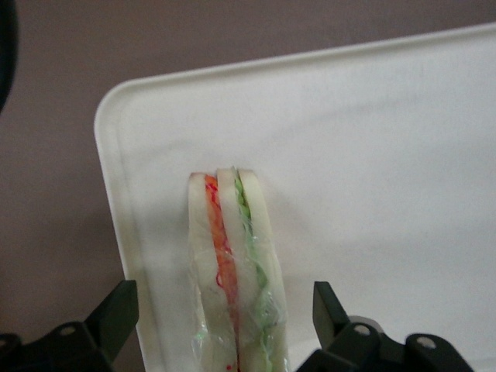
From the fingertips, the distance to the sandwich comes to 1 centimetre.
